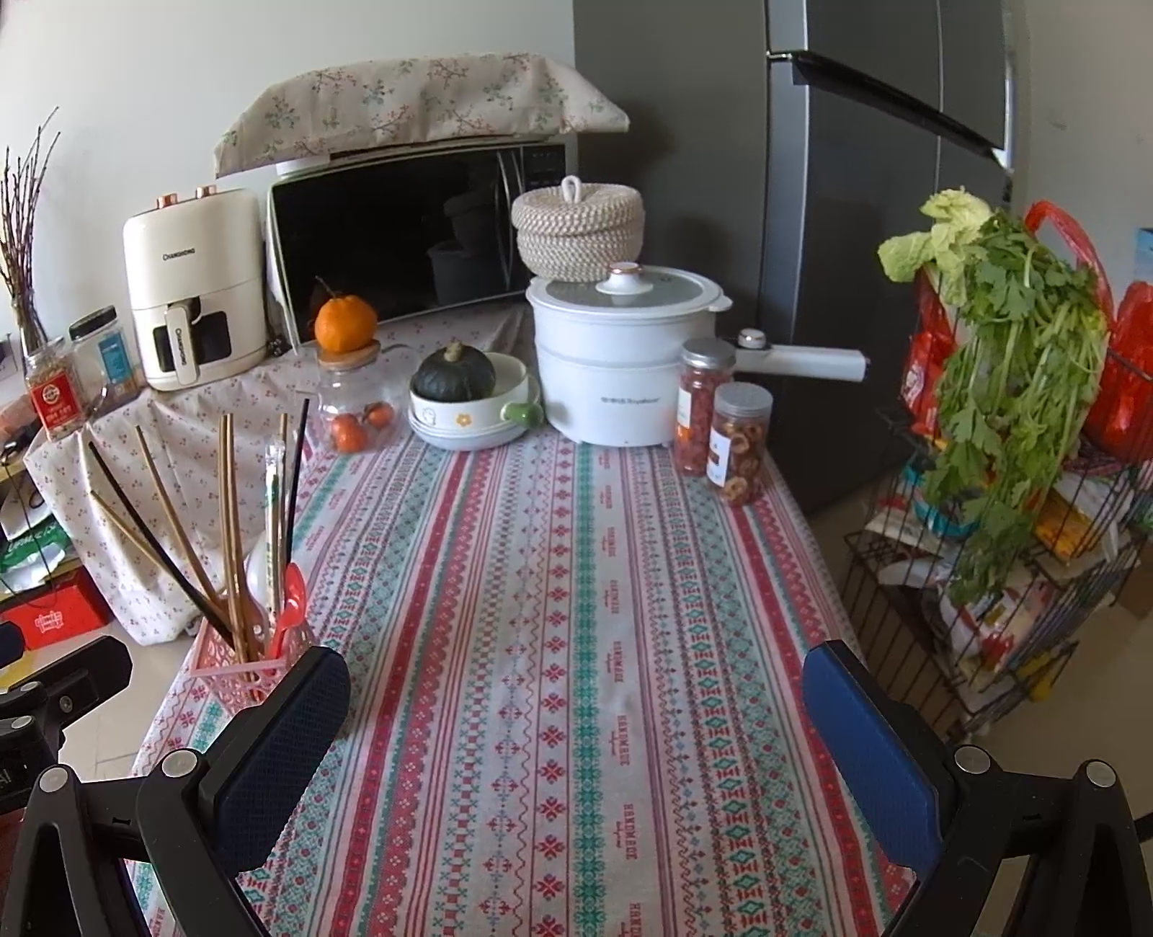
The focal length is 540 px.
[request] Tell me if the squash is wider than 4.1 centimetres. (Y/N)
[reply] Y.
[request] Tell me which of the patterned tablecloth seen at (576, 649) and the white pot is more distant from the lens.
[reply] The white pot.
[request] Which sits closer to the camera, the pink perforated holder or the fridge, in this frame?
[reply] The pink perforated holder.
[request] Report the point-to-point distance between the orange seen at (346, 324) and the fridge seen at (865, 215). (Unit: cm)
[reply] 77.0 centimetres.
